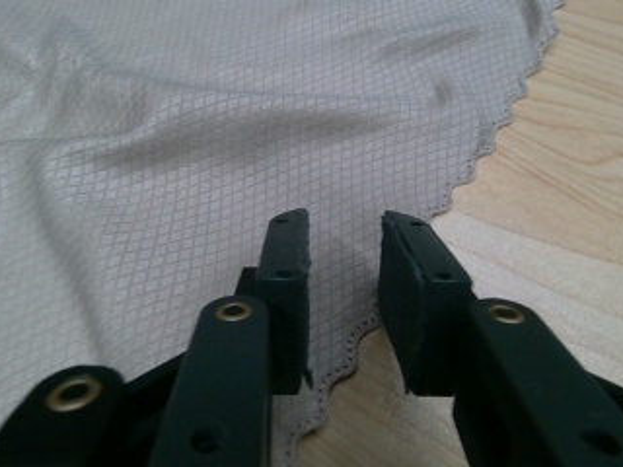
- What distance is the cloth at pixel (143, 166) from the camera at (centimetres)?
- ~12.6 cm
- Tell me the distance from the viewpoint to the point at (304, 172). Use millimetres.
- ~126 mm
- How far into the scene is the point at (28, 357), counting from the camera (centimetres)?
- ~10.2 cm
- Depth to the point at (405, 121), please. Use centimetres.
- ~13.5 cm
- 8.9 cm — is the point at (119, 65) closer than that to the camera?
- no
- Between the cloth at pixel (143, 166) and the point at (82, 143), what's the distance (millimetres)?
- ~20 mm
